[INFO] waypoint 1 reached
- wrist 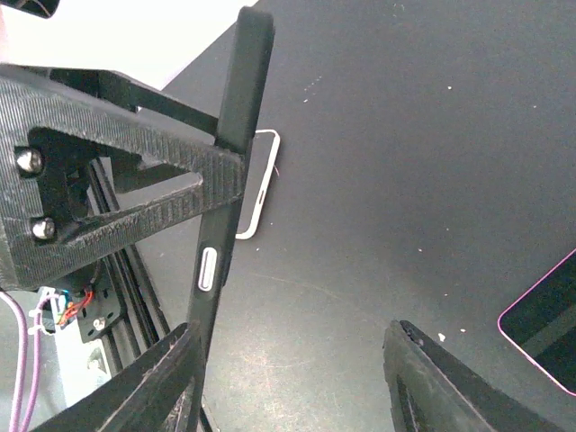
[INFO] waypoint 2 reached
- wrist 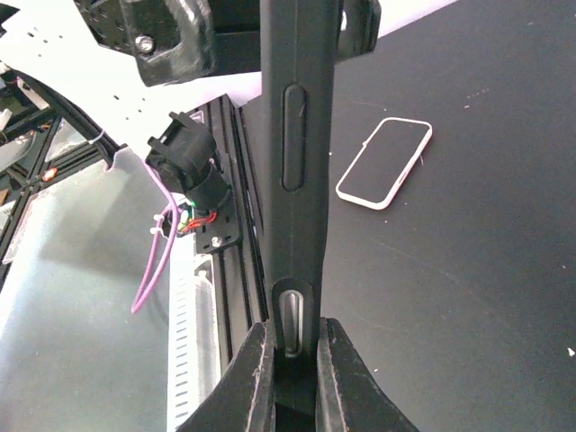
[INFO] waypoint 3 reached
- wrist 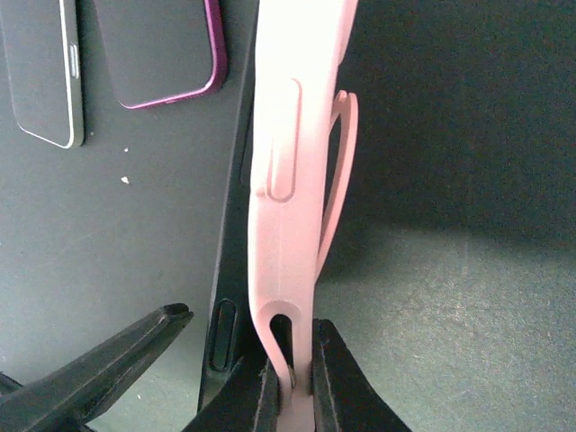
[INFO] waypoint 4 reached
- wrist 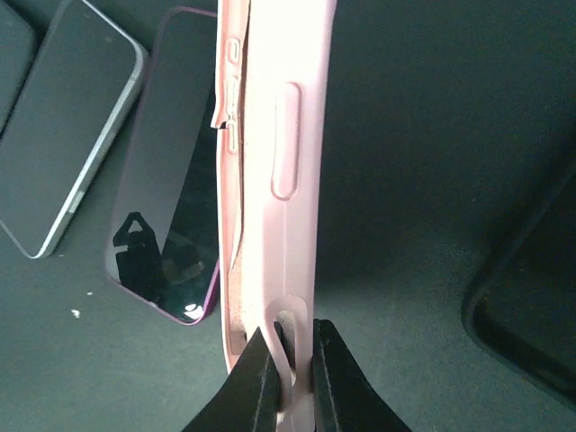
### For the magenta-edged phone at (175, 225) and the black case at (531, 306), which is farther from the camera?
the magenta-edged phone

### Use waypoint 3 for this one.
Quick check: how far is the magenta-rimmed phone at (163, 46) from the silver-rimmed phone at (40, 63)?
104 millimeters

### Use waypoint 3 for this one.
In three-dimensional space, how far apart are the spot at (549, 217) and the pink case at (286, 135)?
89 millimeters

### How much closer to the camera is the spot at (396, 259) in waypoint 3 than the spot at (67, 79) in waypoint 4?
69 millimeters

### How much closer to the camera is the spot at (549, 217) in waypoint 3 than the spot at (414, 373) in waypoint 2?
225 millimeters

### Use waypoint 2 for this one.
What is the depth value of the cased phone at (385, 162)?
470 millimeters

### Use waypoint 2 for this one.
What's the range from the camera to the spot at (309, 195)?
64 millimeters

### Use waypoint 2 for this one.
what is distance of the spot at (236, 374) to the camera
64 millimeters

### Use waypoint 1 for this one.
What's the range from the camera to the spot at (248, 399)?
345 millimeters

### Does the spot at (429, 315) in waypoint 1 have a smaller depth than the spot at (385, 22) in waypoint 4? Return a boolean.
false

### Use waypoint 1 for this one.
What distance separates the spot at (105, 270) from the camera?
488 millimeters

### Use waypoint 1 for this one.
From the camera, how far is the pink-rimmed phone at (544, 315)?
269 millimeters

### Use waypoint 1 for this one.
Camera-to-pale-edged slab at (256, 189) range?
436 millimeters

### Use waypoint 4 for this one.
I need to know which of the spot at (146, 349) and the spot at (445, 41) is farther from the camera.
the spot at (146, 349)

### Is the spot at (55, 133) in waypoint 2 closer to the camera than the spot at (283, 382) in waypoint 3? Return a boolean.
false

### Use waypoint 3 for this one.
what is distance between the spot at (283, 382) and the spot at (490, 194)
84 millimeters

